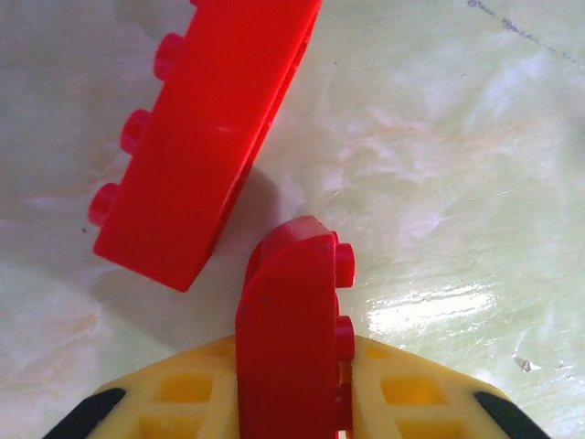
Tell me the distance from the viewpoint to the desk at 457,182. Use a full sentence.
The desk at 457,182 sits 102mm from the camera.

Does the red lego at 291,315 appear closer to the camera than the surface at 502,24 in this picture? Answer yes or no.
yes

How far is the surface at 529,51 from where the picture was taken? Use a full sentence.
The surface at 529,51 has a depth from the camera of 100mm.

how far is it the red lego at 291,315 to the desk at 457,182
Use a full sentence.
From the red lego at 291,315 to the desk at 457,182 it is 64mm.

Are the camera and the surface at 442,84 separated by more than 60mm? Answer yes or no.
yes

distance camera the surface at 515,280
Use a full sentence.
Along the camera's viewing axis, the surface at 515,280 is 107mm out.

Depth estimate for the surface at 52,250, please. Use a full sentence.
The surface at 52,250 is at a depth of 96mm.

